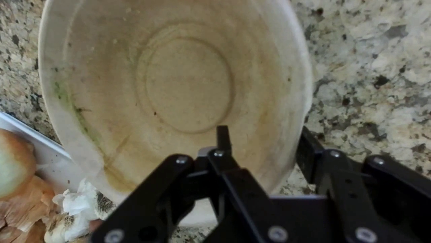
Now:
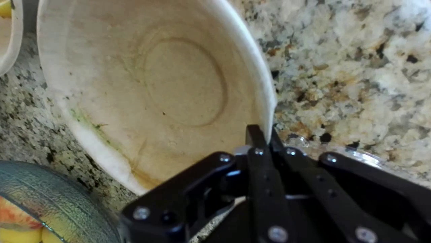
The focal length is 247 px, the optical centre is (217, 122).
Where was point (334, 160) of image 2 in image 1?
on the gripper
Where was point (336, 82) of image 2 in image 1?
out of view
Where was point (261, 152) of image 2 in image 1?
on the gripper
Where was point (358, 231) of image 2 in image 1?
on the gripper
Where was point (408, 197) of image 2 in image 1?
on the gripper
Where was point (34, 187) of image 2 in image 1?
out of view
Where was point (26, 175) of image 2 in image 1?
out of view
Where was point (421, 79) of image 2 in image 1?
out of view
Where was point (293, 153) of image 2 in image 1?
on the gripper
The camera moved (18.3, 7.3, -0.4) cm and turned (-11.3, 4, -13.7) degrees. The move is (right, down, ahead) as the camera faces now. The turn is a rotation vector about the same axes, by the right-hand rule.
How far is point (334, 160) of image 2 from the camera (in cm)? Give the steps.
Same point in image 1: it moves with the camera, so can't triangulate
Depth ~ 11.9 cm
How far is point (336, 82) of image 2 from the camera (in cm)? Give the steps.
Same point in image 1: out of view, so can't triangulate
Depth ~ 19.2 cm
